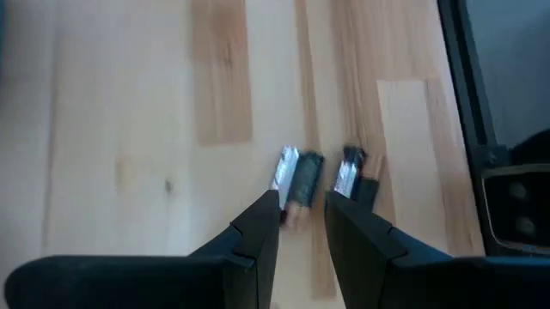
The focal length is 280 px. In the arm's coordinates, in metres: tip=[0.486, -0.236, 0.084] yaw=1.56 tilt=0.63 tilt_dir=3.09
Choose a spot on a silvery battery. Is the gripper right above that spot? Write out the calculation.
Silvery battery: pixel (285, 170)
Going straight down, the gripper lands at: (293, 215)
Error right in the image ~ -0.003 m
Error up in the image ~ 0.026 m
Image right, in the arm's axes = (cos(yaw), sin(yaw)) = (cos(1.56), sin(1.56)) = (0.011, 1.000)
Image up, in the arm's axes = (-sin(yaw), cos(yaw)) = (-1.000, 0.011)
Move = error right * image right + error up * image up = -0.003 * (0.011, 1.000) + 0.026 * (-1.000, 0.011) = (-0.026, -0.003) m
Goal = tip + move = (0.486, -0.236) + (-0.026, -0.003) = (0.460, -0.239) m
Distance to move = sqrt((-0.026)**2 + (-0.003)**2) = 0.026 m
Lined up (within 0.02 m)? 0.026 >= 0.02, so no
